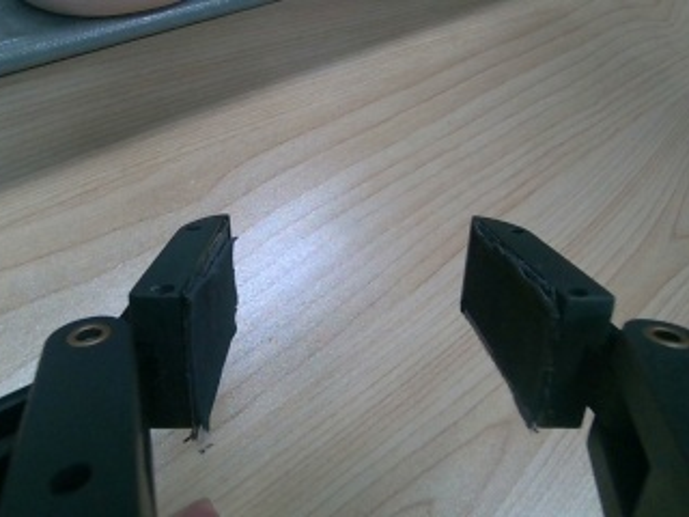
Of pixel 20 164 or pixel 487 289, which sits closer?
pixel 487 289

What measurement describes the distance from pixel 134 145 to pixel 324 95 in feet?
0.27

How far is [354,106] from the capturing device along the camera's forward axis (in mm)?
204

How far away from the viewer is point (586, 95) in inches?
10.31

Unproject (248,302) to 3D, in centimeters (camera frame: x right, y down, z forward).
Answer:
(-3.1, 1.4, 15.0)

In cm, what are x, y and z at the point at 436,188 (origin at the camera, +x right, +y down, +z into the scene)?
(3.8, -2.9, 19.7)

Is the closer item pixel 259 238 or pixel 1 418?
pixel 1 418

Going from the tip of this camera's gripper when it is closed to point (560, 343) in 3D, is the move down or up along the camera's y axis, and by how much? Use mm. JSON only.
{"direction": "down", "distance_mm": 18}

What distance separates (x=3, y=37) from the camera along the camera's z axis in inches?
6.26

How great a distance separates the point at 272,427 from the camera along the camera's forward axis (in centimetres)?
13.6

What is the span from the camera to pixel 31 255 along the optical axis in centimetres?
13.6

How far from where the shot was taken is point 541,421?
0.08 m

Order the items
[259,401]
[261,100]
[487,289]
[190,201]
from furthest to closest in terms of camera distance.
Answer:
[261,100] → [190,201] → [259,401] → [487,289]

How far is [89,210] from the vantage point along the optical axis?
0.15m

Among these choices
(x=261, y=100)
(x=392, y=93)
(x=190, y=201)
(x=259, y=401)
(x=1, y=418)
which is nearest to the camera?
(x=1, y=418)

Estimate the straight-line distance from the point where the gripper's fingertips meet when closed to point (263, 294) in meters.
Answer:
0.06

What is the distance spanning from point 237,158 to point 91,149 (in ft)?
0.17

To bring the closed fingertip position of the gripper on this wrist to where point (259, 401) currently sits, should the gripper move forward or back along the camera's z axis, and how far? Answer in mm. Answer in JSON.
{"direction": "forward", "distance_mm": 30}

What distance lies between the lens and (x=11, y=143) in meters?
0.15

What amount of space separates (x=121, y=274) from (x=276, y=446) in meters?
0.07

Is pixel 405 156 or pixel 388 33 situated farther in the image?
pixel 388 33

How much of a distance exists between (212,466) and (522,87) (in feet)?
0.75

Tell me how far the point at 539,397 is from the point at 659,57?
318 millimetres

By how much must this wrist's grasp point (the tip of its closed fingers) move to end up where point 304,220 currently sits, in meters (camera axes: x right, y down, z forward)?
(-0.014, -0.009, 0.063)

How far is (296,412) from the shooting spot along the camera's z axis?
14.0 centimetres

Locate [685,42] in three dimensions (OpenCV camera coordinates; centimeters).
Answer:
(23.0, -14.6, 32.6)

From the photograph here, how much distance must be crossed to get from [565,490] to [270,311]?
0.370ft
